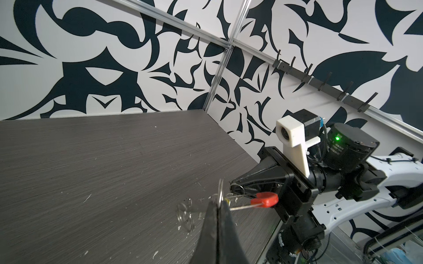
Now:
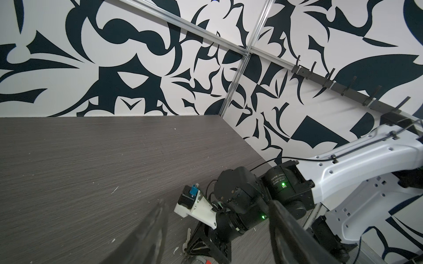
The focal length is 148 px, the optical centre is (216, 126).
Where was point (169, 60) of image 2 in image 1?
[145, 53]
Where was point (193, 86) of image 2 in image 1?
[174, 81]
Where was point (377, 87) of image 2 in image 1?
[350, 83]
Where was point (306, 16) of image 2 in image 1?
[286, 8]
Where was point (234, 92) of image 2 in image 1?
[217, 86]
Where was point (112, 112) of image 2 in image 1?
[84, 111]
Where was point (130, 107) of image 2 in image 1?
[104, 106]
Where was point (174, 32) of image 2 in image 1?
[149, 23]
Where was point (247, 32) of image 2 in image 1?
[229, 24]
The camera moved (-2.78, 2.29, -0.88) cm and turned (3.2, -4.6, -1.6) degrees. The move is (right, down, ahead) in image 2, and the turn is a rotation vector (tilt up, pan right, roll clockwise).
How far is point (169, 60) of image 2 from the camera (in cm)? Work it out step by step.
Same point in image 1: (145, 53)
Lens distortion: small, but non-square pixels can throw off triangulation
Depth ≈ 67.5 cm
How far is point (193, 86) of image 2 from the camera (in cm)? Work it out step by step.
Same point in image 1: (174, 81)
Lens distortion: small
Corrected for the turn = (174, 81) rotated by (-3.2, 4.6, 1.6) degrees = (188, 90)
Disparity in x = 188 − 193 = -5 px, too small to triangulate
Depth ≈ 83.6 cm
